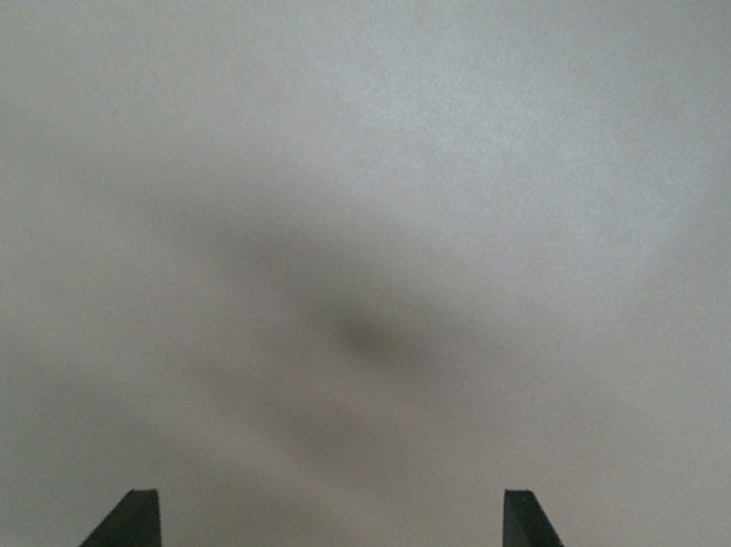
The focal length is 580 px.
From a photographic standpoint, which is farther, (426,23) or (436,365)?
(436,365)

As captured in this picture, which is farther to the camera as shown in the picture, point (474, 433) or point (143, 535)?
point (474, 433)

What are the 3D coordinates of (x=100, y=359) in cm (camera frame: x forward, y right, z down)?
(37.4, -17.0, 5.6)

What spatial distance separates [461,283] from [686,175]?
0.144 metres

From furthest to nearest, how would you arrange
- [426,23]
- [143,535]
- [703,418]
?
[703,418], [426,23], [143,535]

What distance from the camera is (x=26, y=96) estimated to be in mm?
352

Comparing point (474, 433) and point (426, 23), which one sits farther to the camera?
point (474, 433)

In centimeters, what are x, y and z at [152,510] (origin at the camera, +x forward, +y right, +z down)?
(14.7, -5.4, 6.0)

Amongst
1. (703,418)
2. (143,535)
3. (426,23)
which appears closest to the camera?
(143,535)

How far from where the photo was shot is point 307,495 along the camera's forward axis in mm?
378

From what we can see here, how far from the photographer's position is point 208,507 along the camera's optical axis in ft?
1.260

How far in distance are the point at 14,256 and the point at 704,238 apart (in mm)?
422

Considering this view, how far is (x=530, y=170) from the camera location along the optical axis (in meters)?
0.339

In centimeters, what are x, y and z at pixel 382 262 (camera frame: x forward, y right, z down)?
(35.3, 1.1, -0.7)

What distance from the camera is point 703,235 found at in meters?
0.339

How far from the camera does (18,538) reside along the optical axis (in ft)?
1.303

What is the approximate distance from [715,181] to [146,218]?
1.108 ft

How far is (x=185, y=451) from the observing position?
37.9 centimetres

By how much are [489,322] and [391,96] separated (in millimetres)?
146

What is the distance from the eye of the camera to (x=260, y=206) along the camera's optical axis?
1.157 ft

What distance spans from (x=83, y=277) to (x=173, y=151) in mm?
99

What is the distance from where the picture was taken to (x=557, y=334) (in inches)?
13.89

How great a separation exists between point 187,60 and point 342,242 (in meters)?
0.140
